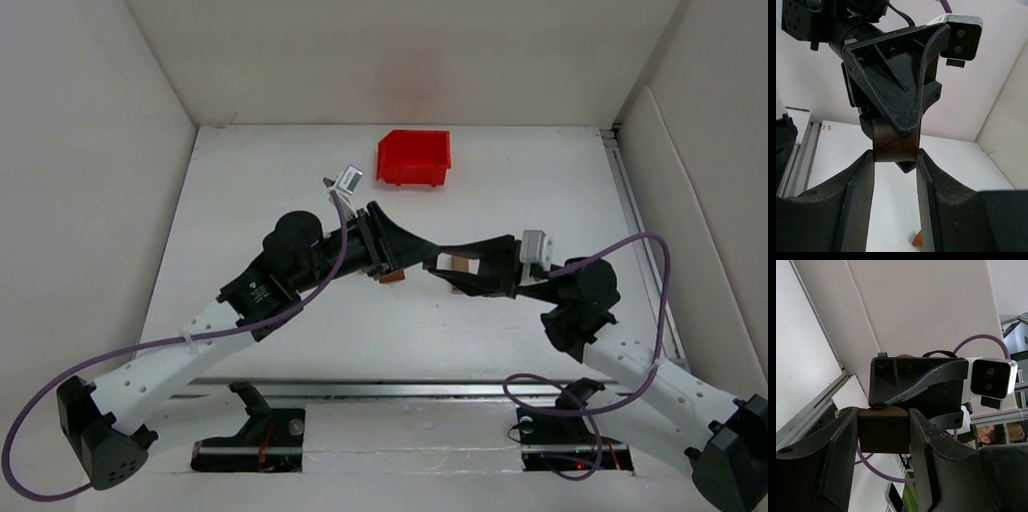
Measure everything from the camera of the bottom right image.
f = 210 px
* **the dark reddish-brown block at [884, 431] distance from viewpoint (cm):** 14
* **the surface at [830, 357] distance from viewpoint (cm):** 69
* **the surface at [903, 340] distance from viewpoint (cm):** 72
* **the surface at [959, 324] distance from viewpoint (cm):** 67
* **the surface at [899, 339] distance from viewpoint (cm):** 72
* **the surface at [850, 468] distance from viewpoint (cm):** 11
